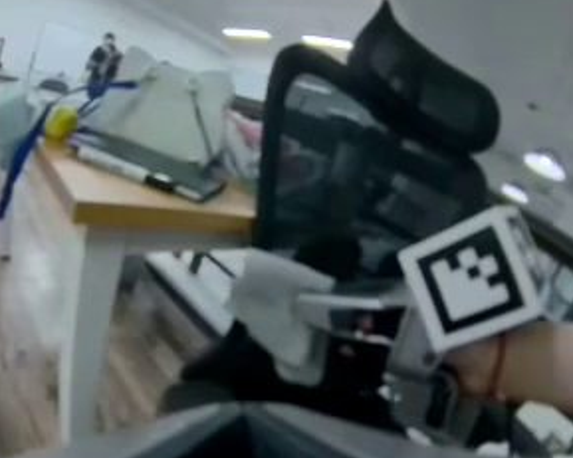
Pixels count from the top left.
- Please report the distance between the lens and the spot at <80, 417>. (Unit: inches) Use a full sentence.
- Looking through the camera, the spot at <80, 417> is about 13.9in away.
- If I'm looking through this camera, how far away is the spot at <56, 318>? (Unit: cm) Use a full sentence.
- The camera is separated from the spot at <56, 318> by 90.4cm.
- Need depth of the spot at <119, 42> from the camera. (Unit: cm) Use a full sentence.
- From where the picture was taken, the spot at <119, 42> is about 406.0cm away.
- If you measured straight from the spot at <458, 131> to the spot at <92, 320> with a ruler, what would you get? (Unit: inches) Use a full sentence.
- As the crow flies, the spot at <458, 131> to the spot at <92, 320> is 27.1in.
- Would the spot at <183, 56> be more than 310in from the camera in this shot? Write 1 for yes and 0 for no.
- 0
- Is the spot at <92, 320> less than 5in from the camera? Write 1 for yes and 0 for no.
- 0
